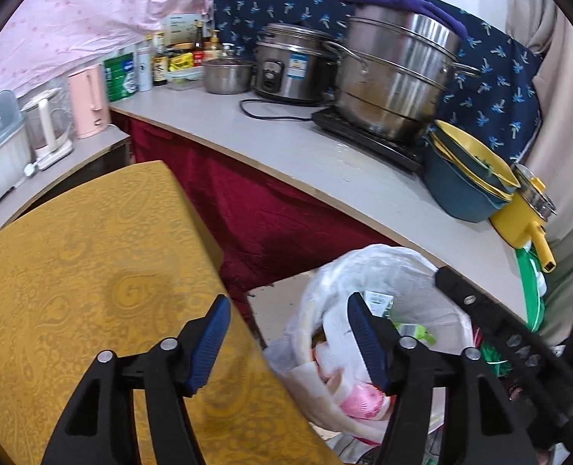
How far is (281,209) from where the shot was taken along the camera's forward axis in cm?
57.8

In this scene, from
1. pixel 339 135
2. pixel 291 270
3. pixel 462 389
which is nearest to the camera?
pixel 462 389

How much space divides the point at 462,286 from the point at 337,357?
208mm

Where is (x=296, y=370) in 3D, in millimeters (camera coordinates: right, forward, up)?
(9, 202, -135)

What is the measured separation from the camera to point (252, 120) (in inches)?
20.84

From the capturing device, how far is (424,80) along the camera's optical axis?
1.119 feet

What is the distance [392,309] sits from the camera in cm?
36.4

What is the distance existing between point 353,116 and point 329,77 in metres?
0.274

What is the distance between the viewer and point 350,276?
12.45 inches

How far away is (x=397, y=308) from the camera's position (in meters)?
0.359

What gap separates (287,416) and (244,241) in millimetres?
620

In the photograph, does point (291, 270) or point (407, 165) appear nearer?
point (407, 165)

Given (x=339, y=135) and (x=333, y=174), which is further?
(x=339, y=135)

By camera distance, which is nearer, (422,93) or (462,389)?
(462,389)

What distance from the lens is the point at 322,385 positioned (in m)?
0.190

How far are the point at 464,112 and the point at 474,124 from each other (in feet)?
0.217

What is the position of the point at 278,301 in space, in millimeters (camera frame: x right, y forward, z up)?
(-18, 518, -156)

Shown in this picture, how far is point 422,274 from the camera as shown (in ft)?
1.005

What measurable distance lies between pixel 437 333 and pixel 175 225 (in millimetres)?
433

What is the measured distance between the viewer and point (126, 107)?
56.5 cm

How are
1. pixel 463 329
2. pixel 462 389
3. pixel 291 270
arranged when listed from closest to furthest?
pixel 462 389, pixel 463 329, pixel 291 270

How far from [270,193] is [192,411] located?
19.03 inches

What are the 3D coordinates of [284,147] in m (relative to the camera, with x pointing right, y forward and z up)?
(-0.005, 0.449, 0.169)
